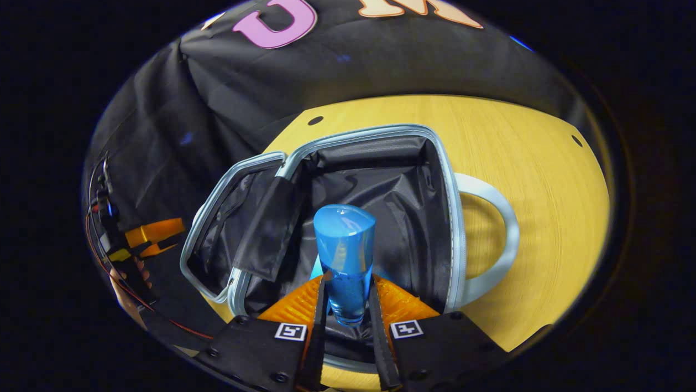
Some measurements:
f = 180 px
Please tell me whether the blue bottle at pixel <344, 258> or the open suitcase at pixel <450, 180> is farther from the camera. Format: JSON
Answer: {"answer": "open suitcase"}
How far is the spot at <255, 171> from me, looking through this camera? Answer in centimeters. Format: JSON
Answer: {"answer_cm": 35.8}
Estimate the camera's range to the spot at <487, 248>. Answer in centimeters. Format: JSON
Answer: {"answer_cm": 16.5}
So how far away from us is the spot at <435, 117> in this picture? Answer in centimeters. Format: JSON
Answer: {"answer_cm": 34.6}
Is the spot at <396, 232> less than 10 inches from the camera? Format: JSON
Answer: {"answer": true}
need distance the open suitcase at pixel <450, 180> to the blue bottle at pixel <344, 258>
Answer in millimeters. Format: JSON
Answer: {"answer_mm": 138}
